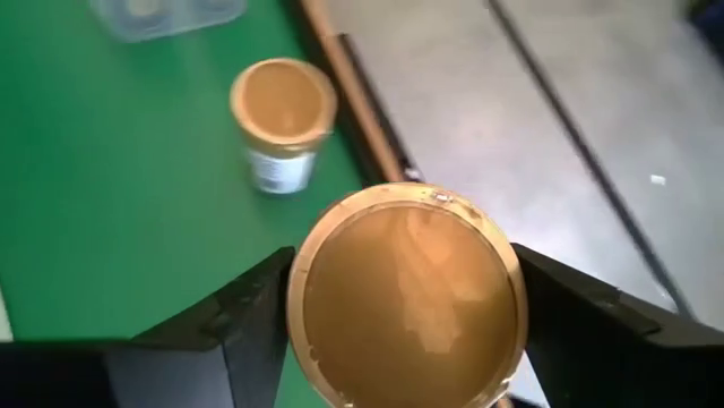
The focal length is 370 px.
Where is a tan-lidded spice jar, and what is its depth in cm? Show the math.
Pixel: (406, 299)
Edge pixels: (287, 295), (526, 295)
Size in pixels = 526 − 287 = 239 px
Actual size ≈ 5.7 cm
Distance = focal length × actual size ÷ size in pixels = 370 × 5.7 ÷ 239 = 8.8 cm
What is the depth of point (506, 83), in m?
1.518
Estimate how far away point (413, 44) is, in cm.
145.9
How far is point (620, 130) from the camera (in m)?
1.599
